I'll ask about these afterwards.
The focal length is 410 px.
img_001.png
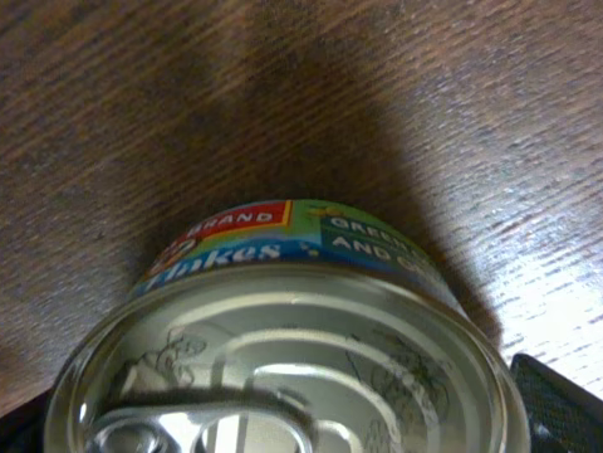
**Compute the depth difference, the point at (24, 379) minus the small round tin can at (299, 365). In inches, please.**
1.5 in

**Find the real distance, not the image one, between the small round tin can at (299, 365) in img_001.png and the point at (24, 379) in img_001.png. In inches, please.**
3.1 in

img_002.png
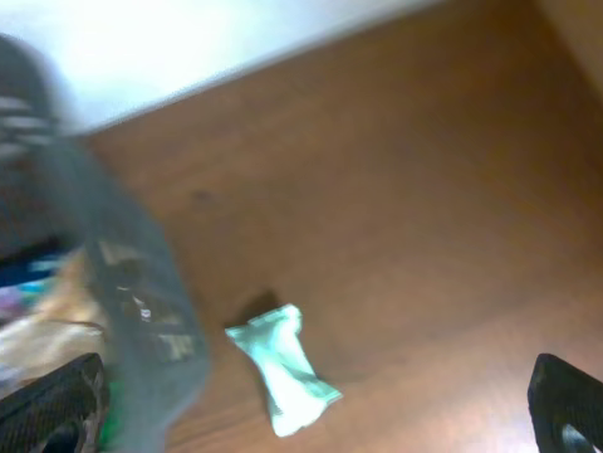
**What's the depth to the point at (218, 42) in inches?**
19.5 in

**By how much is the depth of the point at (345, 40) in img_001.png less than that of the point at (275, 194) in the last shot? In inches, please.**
17.1 in

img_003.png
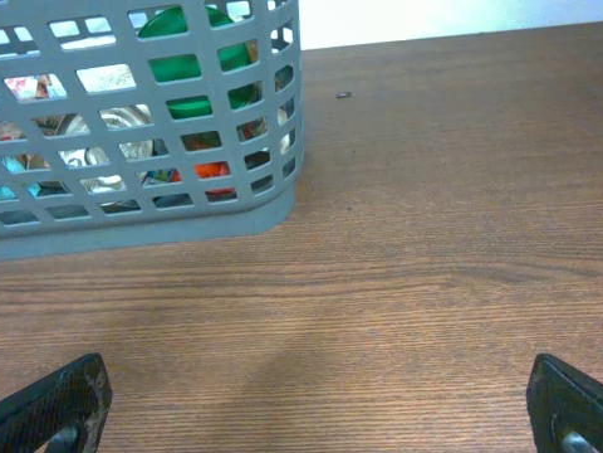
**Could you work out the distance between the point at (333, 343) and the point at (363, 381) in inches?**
1.2 in

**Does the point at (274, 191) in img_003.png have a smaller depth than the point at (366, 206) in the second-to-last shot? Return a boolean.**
true

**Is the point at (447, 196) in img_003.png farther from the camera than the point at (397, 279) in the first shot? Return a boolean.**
true

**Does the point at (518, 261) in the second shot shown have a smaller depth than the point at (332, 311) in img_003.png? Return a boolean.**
false

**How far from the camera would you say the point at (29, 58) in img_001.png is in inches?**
3.0 in

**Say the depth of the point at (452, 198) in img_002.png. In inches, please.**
19.3 in

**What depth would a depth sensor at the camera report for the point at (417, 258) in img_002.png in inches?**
18.8 in

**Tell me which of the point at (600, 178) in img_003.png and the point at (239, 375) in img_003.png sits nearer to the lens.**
the point at (239, 375) in img_003.png

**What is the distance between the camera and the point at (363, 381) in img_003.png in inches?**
9.0 in

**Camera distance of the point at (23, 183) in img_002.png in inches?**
14.9 in

